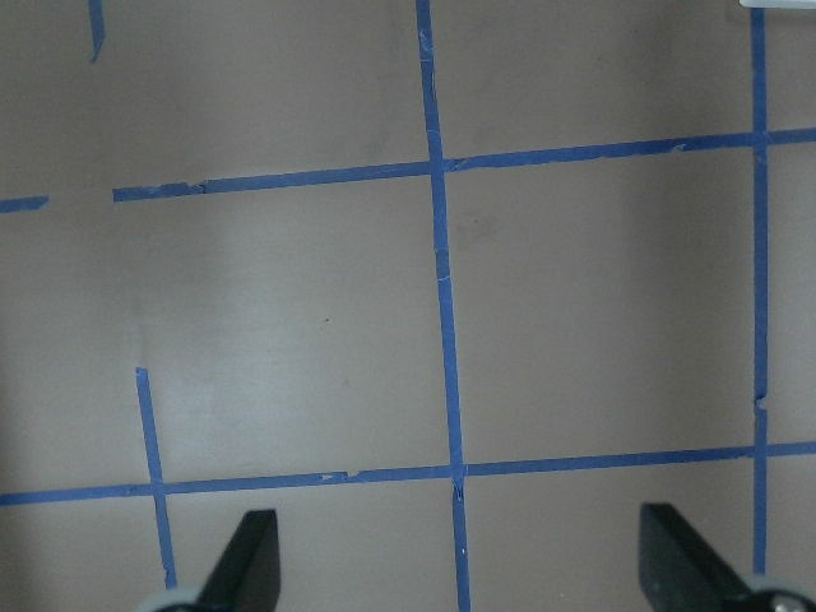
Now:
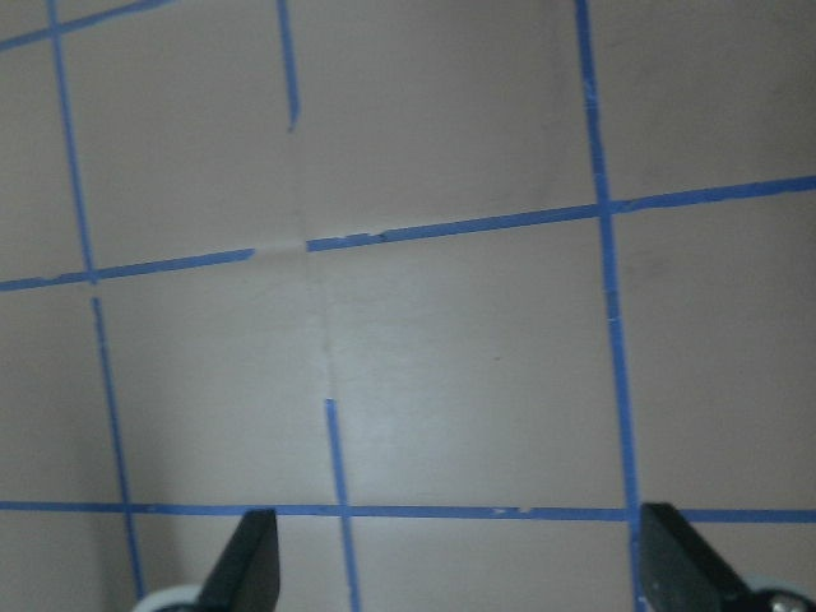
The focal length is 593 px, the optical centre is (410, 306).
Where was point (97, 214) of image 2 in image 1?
out of view
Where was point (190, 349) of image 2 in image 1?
out of view
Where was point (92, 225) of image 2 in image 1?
out of view
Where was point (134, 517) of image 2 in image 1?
out of view
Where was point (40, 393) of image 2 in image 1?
out of view
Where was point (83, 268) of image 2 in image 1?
out of view
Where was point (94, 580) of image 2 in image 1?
out of view
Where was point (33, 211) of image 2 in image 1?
out of view
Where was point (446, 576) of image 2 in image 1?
hidden
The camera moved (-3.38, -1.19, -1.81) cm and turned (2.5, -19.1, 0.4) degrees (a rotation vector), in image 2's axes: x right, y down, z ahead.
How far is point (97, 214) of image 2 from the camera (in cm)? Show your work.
Same point in image 1: out of view, so can't triangulate
Estimated depth ≈ 63.1 cm
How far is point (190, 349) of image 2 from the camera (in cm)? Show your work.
Same point in image 1: out of view, so can't triangulate
Estimated depth ≈ 60.5 cm
